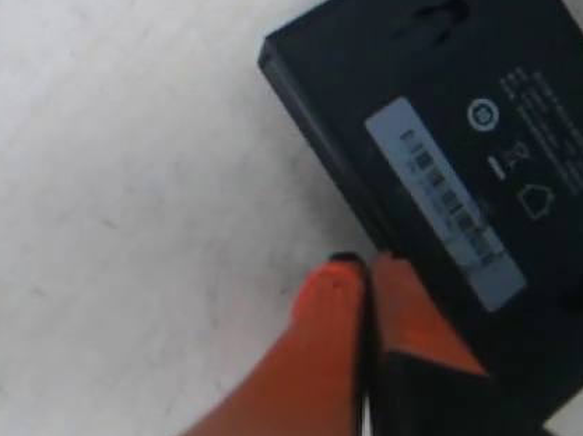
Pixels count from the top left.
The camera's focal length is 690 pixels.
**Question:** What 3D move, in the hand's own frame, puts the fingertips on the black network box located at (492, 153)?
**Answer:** Move the gripper 2.0 cm right, 2.5 cm up and 0.8 cm forward.

